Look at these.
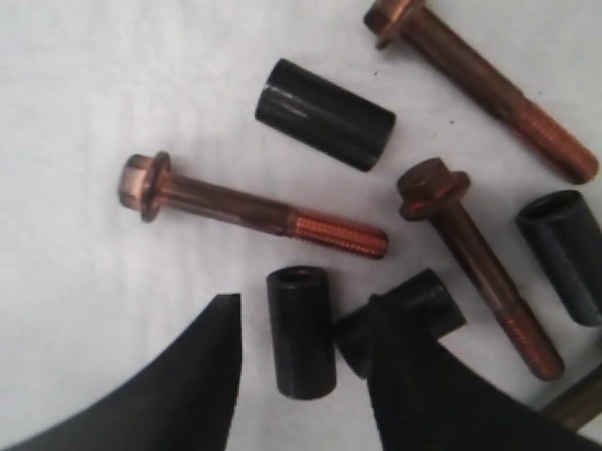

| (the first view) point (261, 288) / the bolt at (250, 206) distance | 1.3 inches |
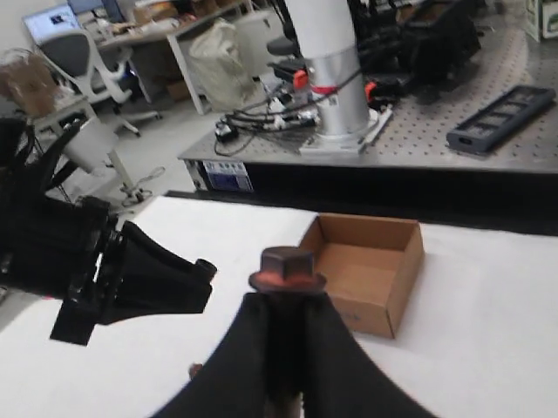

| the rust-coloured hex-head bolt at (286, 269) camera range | 4.0 inches |
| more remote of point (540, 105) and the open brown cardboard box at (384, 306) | point (540, 105) |
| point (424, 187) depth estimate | 25.4 inches |
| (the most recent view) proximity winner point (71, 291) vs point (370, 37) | point (71, 291) |
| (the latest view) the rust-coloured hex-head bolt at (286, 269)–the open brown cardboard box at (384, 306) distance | 15.1 inches |
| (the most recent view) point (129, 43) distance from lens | 126.9 inches |
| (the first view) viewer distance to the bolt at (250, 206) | 4.9 inches |
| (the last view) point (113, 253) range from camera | 11.9 inches |
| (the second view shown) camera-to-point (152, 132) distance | 129.6 inches |
